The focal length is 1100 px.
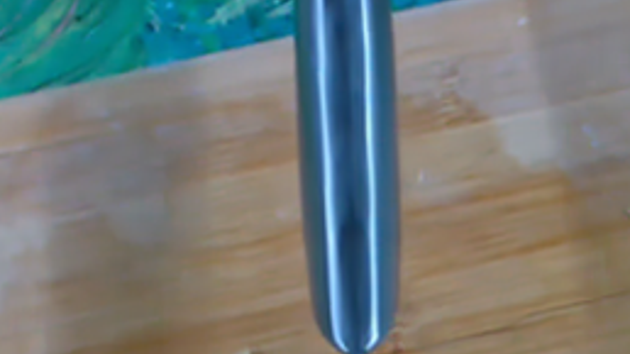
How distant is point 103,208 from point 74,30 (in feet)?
0.197

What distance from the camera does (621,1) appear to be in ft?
1.017

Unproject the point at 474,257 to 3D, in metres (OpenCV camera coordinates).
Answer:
(0.044, 0.022, 0.299)

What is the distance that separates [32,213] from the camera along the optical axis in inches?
12.52

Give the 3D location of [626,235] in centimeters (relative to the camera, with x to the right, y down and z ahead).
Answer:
(8.4, 1.6, 29.5)

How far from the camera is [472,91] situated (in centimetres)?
30.9

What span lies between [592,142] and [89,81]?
0.145 metres

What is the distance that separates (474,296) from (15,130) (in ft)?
0.460

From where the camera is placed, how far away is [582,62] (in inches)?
12.09

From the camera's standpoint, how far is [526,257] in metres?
0.297

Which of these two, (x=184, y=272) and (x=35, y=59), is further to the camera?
(x=35, y=59)

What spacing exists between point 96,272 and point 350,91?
0.164 meters

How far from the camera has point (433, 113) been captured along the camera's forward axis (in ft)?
1.014

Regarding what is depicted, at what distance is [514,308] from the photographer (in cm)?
29.5

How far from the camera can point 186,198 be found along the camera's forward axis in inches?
12.35

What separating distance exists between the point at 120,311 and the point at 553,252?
0.396 ft

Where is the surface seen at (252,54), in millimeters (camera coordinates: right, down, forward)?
(-18, -35, 321)

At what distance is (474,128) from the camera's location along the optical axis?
1.006 feet

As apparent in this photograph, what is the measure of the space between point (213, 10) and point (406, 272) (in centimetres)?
10.2
